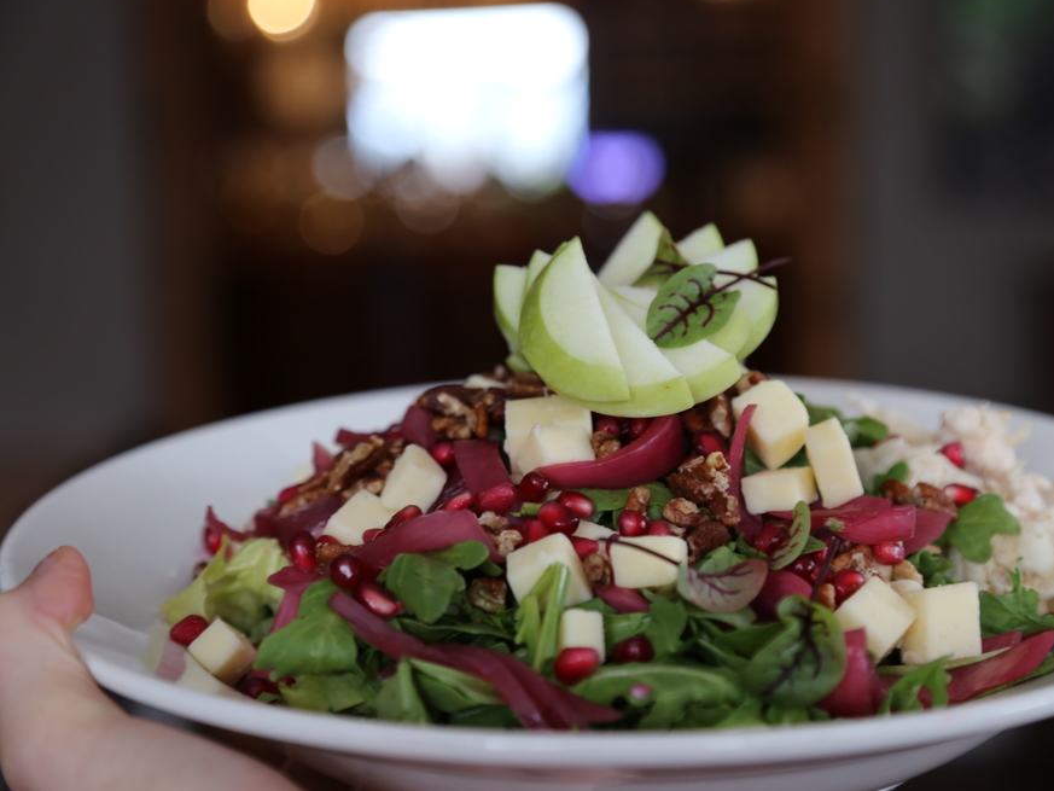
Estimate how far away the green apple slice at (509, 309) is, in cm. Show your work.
Edges: (520, 266), (512, 352)
Actual size ≈ 2.4 cm
Size in pixels = √((520 - 512)² + (352 - 266)²) = 86 px
Focal length ≈ 1610 px
Depth = focal length × actual size / size in pixels = 1610 × 2.4 / 86 = 44.9 cm
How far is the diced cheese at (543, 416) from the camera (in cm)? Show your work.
Edges: (505, 429), (592, 429)
Actual size ≈ 2.1 cm
Size in pixels = 592 - 505 = 87 px
Depth = focal length × actual size / size in pixels = 1610 × 2.1 / 87 = 38.9 cm
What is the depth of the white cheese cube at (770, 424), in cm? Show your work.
Edges: (750, 387), (794, 455)
Actual size ≈ 2.0 cm
Size in pixels = √((794 - 750)² + (455 - 387)²) = 81 px
Depth = focal length × actual size / size in pixels = 1610 × 2.0 / 81 = 39.8 cm
